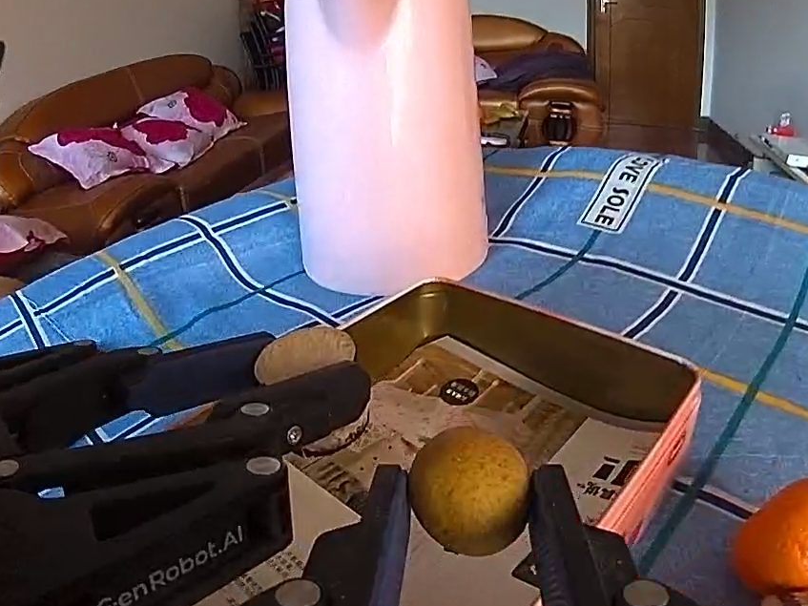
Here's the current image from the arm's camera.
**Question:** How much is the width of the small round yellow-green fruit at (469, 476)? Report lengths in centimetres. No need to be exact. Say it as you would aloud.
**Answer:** two centimetres

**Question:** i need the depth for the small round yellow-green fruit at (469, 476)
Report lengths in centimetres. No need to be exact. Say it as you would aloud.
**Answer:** eleven centimetres

